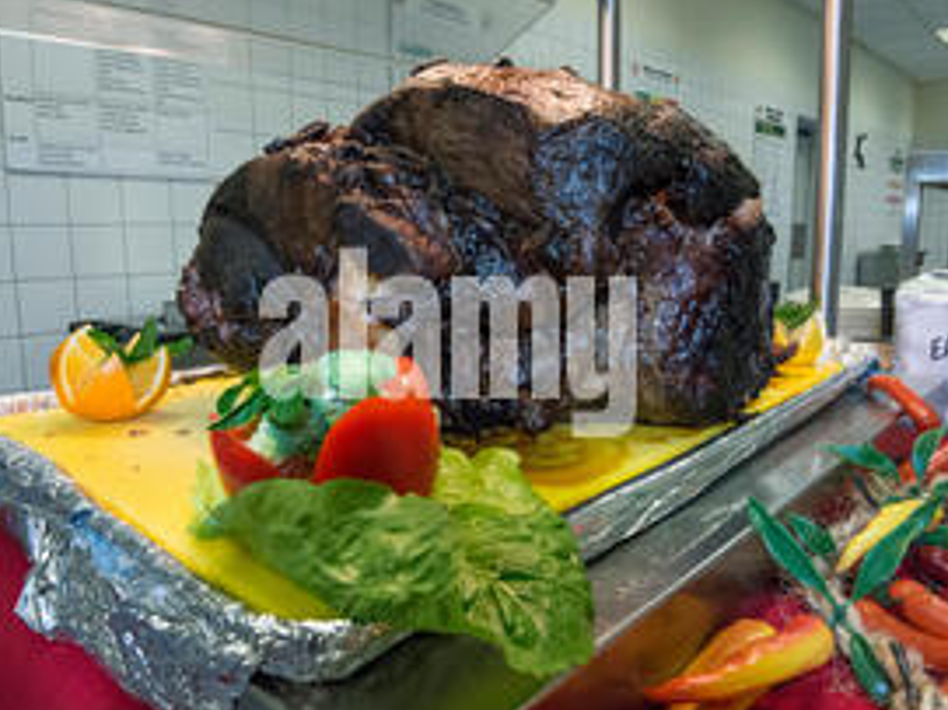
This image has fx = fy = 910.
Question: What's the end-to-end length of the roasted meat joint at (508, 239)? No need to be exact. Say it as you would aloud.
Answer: Thirty-seven centimetres.

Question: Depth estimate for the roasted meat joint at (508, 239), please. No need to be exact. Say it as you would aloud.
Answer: Sixty-one centimetres.

